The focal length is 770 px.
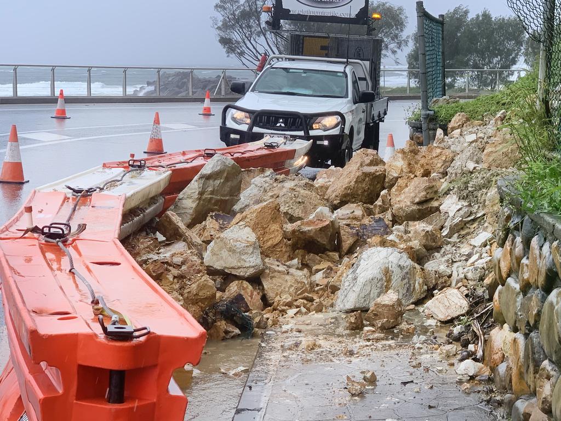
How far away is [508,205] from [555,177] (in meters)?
0.59

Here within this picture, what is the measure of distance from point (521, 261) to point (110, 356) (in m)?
2.28

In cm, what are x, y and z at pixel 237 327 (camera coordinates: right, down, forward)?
(-31, 85, 560)

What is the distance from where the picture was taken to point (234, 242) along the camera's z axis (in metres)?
6.27

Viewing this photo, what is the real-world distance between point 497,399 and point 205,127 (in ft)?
59.0

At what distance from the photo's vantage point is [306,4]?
1714 cm

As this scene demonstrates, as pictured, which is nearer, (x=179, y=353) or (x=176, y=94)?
(x=179, y=353)

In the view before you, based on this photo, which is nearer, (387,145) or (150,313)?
(150,313)

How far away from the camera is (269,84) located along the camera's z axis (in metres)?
13.9

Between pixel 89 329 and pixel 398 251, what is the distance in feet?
11.8

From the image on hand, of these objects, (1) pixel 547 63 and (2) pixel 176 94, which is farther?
(2) pixel 176 94

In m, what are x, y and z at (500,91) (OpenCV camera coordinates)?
(3.01, -1.63, 10.56)

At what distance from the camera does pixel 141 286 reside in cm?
358

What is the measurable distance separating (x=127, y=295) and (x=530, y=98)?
2907 millimetres

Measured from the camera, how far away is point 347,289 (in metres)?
5.88

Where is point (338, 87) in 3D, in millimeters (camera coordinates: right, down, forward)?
(1039, -2180, 13766)

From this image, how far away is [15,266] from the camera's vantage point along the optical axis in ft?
12.3

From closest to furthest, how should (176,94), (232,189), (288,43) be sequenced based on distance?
(232,189) → (288,43) → (176,94)

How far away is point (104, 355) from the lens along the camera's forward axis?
8.82ft

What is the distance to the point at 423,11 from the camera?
11617 mm

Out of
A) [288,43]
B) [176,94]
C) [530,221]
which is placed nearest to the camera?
[530,221]

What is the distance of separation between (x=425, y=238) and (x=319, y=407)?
8.92 feet

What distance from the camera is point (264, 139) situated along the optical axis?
1080 centimetres
